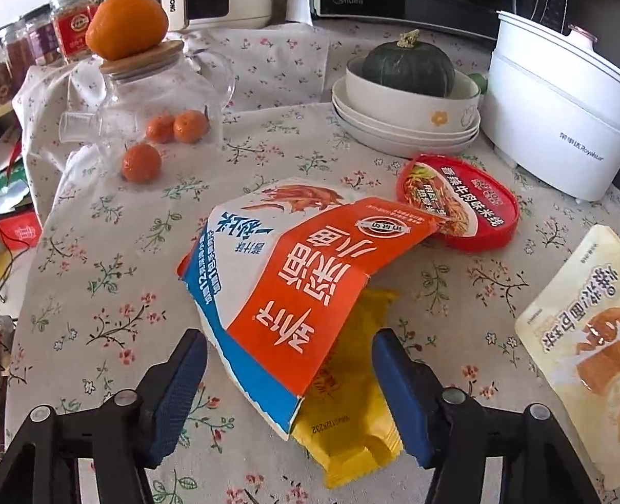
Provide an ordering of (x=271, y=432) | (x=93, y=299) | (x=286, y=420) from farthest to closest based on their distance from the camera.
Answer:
(x=93, y=299)
(x=271, y=432)
(x=286, y=420)

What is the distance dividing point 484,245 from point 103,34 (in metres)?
0.362

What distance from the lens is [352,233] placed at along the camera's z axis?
5.63 inches

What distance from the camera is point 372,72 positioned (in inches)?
10.95

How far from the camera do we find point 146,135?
11.70 inches

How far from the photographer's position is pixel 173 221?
0.785 feet

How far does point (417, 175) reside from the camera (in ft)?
0.861

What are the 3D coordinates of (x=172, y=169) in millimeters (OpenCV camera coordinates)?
(-140, -85, 291)

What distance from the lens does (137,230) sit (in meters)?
0.234

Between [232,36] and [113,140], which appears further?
[232,36]

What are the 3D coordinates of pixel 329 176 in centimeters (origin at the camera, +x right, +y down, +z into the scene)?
(1.8, -6.8, 28.0)

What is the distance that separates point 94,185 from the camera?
0.899 ft

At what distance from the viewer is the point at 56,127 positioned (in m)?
0.365

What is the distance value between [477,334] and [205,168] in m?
0.275

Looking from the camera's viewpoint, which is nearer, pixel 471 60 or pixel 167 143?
pixel 167 143

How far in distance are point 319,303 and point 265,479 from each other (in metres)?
0.095

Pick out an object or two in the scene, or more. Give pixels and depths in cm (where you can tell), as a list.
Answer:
- glass teapot (158, 113)
- orange-and-blue bag (296, 287): 13.3 cm
- white electric pot (558, 113)
- green squash (406, 66): 25.5 cm
- cream pastry pouch (609, 359)
- yellow wrapper (353, 426): 12.1 cm

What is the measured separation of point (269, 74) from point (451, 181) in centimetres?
29.5
